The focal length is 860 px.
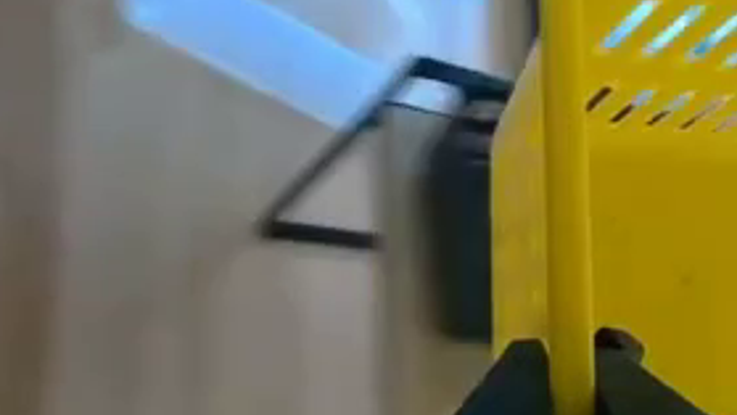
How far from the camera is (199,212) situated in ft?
1.62

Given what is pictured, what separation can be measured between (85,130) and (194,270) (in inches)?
3.67

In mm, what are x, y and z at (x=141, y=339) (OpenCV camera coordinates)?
(-114, 68, 453)

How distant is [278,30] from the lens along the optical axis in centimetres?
49.6

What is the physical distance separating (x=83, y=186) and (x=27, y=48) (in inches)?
3.14

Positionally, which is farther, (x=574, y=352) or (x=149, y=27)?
(x=149, y=27)

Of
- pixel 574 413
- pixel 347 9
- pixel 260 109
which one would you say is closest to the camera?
pixel 574 413

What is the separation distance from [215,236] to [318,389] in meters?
0.10

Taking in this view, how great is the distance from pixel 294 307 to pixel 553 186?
41.4 centimetres

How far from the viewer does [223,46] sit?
1.690 feet

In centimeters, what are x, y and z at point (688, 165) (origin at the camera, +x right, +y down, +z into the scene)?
(6.9, -0.9, 17.7)

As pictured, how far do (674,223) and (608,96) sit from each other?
36mm

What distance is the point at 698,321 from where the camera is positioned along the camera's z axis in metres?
0.17

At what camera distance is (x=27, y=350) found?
0.43 m

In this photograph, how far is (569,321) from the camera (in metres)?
0.09

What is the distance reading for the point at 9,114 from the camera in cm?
46.2

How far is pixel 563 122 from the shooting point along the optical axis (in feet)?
0.33

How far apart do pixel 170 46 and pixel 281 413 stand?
0.727 ft

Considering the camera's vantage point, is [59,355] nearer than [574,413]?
No

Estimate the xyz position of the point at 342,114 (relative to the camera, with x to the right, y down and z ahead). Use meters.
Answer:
(-0.015, -0.059, 0.560)

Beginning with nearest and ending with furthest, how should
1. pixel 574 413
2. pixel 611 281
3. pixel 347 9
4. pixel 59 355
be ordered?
pixel 574 413
pixel 611 281
pixel 59 355
pixel 347 9

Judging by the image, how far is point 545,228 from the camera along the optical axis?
96 millimetres
